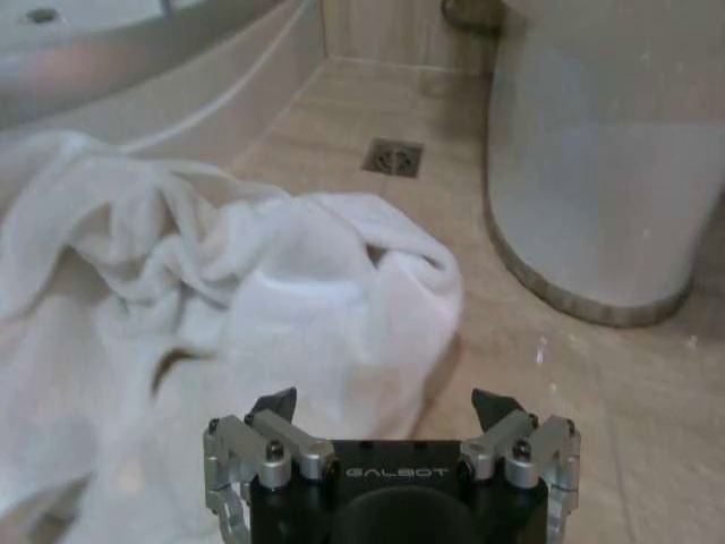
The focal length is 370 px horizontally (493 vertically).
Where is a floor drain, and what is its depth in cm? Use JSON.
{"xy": [393, 155], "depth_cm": 70.9}
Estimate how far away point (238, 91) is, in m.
0.678
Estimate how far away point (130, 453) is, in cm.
30.8
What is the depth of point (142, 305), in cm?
44.2
